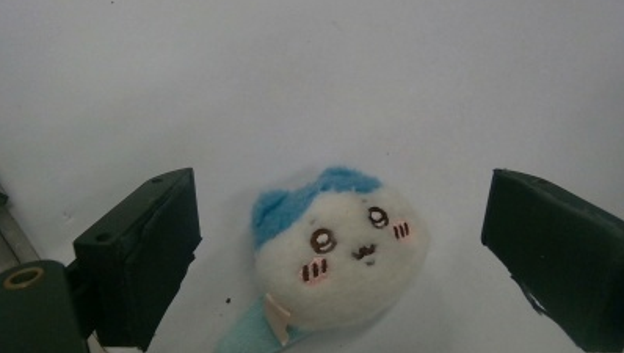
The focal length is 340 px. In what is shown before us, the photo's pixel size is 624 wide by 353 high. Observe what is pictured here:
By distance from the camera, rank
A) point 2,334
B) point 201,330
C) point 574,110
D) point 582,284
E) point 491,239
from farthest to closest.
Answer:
point 574,110 > point 201,330 > point 491,239 > point 582,284 > point 2,334

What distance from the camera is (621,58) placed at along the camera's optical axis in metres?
0.220

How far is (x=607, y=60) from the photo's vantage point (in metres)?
0.217

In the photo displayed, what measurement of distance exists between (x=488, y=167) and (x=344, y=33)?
103mm

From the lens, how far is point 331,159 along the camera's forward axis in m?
0.156

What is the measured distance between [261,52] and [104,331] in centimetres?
14.4

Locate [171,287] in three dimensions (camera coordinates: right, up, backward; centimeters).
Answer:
(-3.3, -2.6, -7.8)

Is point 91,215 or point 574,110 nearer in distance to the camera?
point 91,215

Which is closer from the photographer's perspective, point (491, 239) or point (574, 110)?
point (491, 239)

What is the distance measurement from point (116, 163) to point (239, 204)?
0.175ft

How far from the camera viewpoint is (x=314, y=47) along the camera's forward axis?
180 millimetres

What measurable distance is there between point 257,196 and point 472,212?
0.322 feet

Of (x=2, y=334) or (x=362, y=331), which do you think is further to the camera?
(x=362, y=331)

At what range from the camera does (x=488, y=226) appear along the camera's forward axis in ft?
0.304

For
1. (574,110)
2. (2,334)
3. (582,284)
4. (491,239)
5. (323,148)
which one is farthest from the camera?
(574,110)

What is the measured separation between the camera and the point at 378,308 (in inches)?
4.32

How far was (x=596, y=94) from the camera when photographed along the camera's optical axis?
203 millimetres

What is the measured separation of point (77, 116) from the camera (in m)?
0.143

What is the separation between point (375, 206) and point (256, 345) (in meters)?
0.065

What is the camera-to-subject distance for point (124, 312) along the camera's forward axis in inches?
2.49

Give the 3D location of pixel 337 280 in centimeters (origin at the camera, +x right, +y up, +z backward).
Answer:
(0.8, -3.2, -10.4)

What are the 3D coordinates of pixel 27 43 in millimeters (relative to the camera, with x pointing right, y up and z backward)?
(-131, 62, -153)
